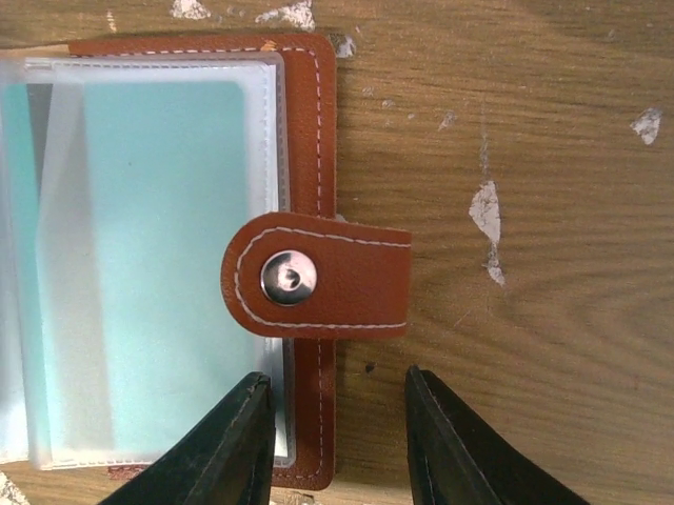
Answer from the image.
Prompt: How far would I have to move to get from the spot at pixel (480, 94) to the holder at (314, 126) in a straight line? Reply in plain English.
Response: Around 1.4in.

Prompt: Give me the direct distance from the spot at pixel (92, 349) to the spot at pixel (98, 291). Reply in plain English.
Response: I'd say 0.6in.

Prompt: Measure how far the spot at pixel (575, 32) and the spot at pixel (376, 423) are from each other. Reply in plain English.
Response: 3.8in

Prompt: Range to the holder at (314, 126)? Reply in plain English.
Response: Approximately 3.5in.

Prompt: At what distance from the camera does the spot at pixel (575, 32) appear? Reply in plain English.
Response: The camera is 3.3in from the spot at pixel (575, 32).

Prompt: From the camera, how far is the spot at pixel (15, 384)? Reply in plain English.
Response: Depth: 3.9in.

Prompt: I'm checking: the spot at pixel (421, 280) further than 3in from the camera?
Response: yes

